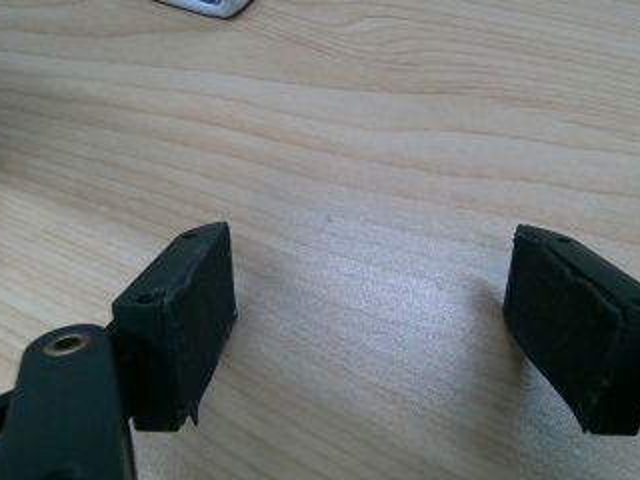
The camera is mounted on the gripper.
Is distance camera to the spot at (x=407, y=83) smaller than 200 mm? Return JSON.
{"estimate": true}
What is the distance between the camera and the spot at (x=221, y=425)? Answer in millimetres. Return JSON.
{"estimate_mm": 94}
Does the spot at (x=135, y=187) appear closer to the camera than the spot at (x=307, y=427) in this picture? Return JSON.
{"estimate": false}
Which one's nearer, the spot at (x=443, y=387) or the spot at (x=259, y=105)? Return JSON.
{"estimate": "spot at (x=443, y=387)"}
